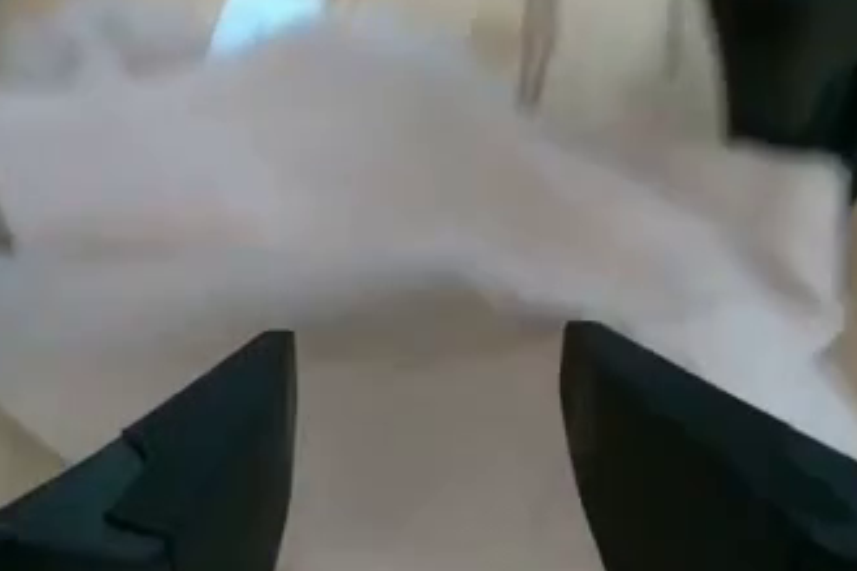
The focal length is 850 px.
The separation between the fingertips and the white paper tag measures 6.8 in.
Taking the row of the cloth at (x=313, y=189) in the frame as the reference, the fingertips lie below it.
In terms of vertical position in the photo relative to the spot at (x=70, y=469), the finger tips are further up.
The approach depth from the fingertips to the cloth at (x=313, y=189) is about 4.3 in.
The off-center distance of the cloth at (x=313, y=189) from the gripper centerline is 0.9 in to the left.
